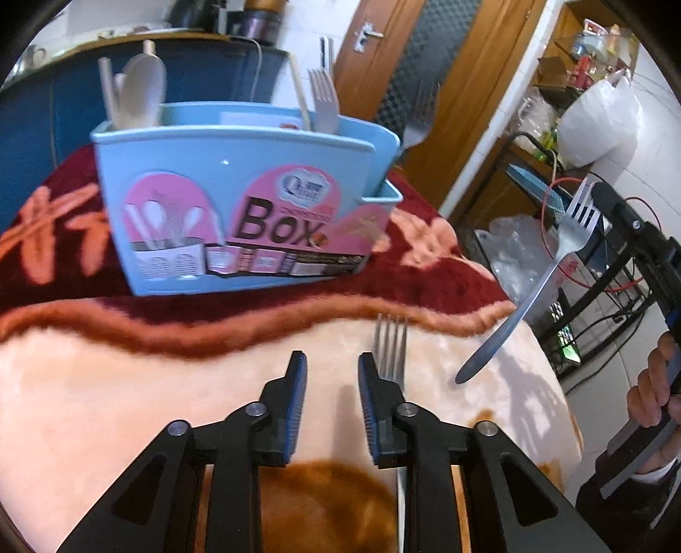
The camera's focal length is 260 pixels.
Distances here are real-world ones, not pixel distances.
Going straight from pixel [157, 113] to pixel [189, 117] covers 23 mm.
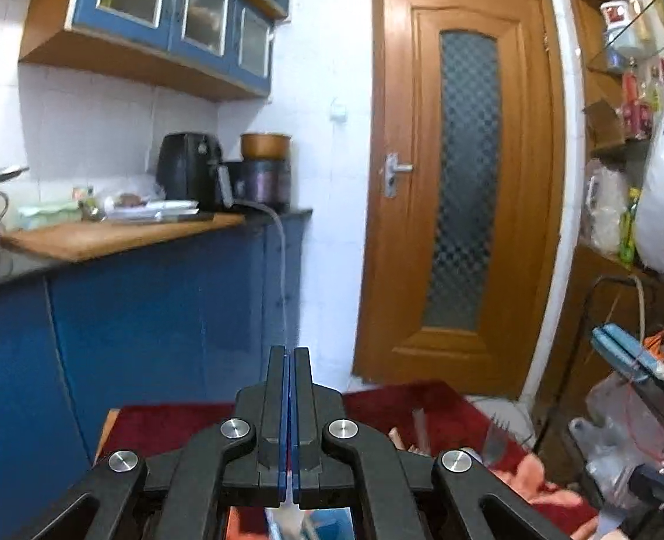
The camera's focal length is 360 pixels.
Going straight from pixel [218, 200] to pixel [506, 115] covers 1200 mm.
